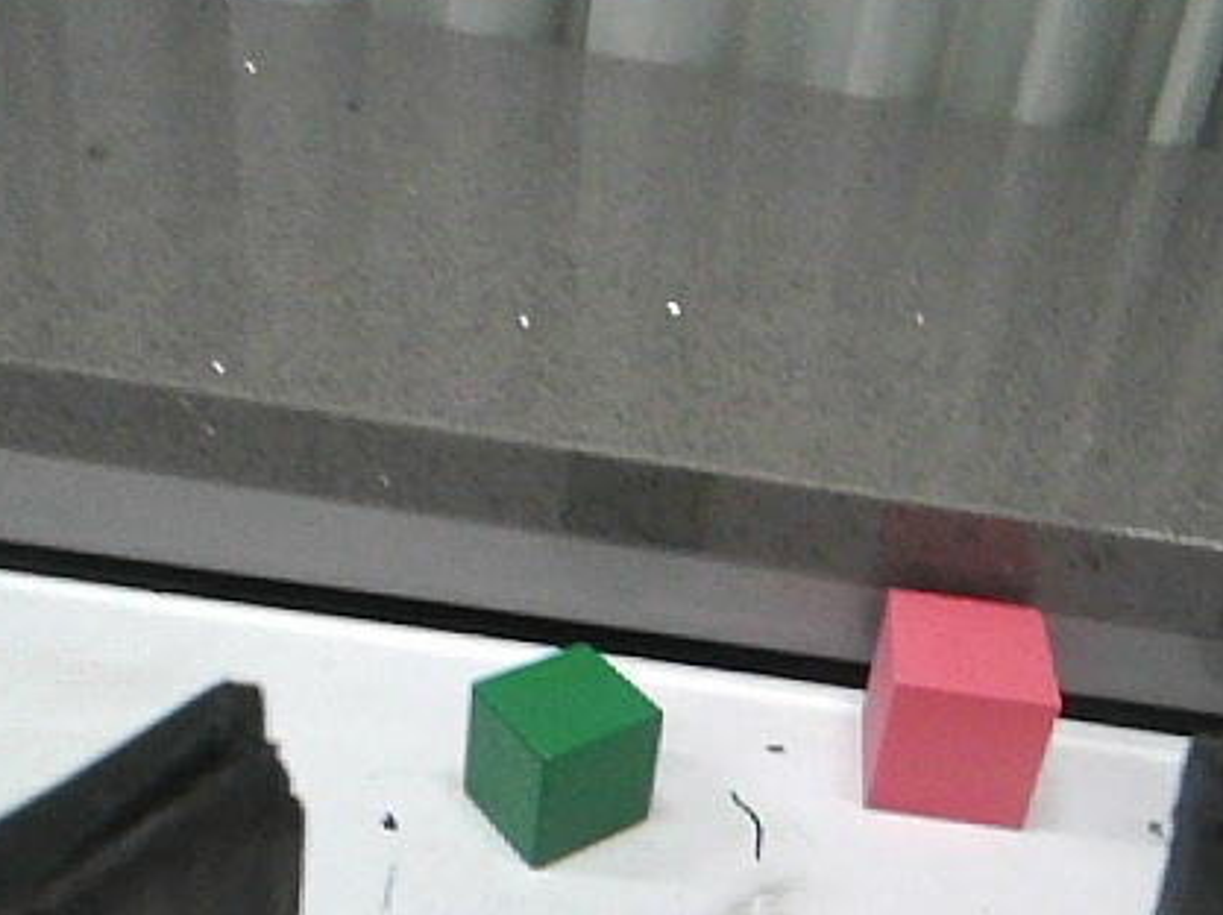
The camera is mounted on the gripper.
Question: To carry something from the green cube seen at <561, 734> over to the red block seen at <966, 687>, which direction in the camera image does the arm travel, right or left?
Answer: Right

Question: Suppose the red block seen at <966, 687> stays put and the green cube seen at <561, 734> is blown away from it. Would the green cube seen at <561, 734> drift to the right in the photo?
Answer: No

